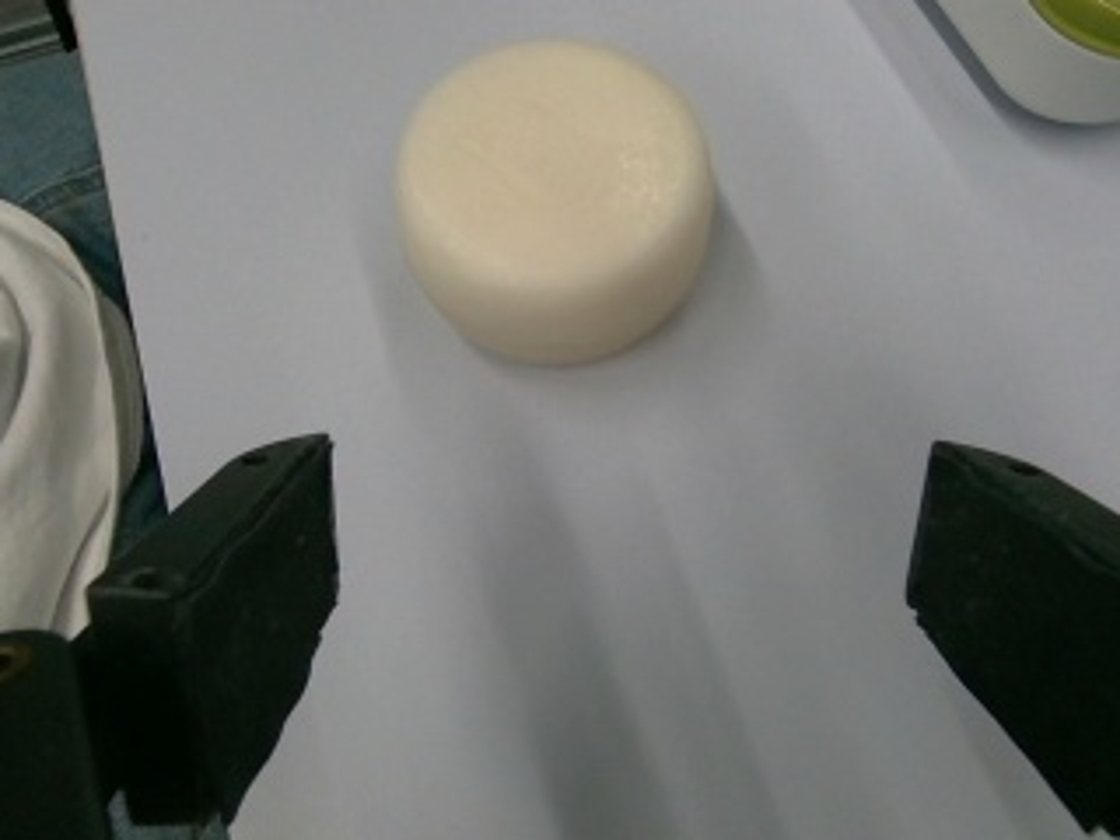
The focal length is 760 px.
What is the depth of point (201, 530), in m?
0.07
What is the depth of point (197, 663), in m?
0.06
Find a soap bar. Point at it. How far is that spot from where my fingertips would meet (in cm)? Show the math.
Where the fingertips would meet: pixel (608, 464), depth ≈ 11.2 cm
Soap bar: pixel (558, 197), depth ≈ 14.4 cm
Ahead = object depth − fingertip depth = 14.4 − 11.2 = 3.2 cm
Right of the fingertips ≈ -0.7 cm
Down from the fingertips ≈ -4.8 cm
Straight-line distance = √(ahead² + right² + down²) = √(3.2² + (-0.7)² + (-4.8)²) = 5.8 cm
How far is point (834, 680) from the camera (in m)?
0.14
